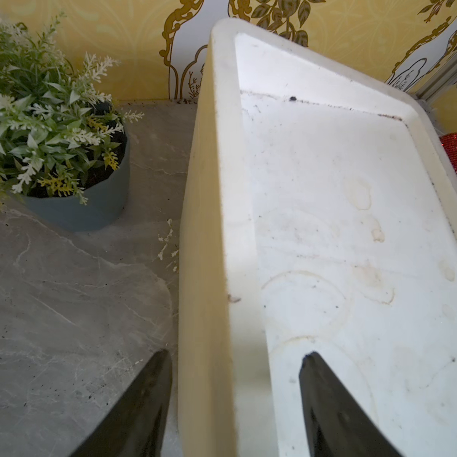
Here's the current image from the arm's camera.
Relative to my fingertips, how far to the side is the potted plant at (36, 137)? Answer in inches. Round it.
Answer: 6 in left
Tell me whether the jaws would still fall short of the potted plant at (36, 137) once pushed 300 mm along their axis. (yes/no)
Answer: no
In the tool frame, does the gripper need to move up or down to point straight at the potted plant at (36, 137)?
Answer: up
